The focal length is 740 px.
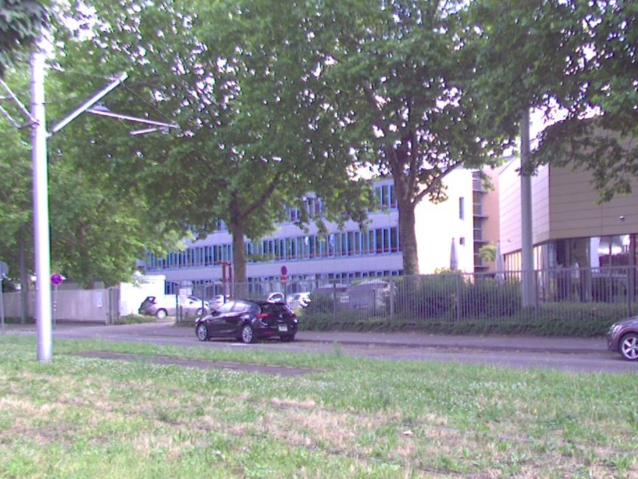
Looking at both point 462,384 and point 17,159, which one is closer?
point 462,384

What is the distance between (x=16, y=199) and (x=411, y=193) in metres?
25.3

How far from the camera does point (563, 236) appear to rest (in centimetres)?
2933

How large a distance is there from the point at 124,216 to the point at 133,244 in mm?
3613

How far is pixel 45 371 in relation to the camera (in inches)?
618

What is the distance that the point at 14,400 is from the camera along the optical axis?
1117cm

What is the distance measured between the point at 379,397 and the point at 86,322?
123 feet

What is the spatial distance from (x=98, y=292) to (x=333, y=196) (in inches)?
1061

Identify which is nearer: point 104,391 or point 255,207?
point 104,391

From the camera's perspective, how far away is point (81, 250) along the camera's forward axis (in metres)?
45.1

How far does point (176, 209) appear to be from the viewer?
33.6 meters

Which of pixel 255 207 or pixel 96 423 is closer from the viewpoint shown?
pixel 96 423

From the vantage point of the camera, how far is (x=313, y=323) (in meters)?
29.2

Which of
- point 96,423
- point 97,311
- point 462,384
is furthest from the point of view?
point 97,311

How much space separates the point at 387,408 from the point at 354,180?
2251cm

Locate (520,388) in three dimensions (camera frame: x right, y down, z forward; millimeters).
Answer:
(2824, 2031, 9986)

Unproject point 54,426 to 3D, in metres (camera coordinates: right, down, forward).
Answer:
(-2.88, 2.03, 8.66)

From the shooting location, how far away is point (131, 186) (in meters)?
36.5

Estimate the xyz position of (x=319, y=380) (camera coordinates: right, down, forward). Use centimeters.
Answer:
(2, 226, 1223)

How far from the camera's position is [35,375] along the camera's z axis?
15226mm

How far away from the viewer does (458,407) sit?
8584 millimetres

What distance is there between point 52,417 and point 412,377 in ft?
17.7

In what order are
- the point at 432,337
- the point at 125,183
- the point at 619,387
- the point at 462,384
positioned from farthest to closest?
the point at 125,183, the point at 432,337, the point at 462,384, the point at 619,387
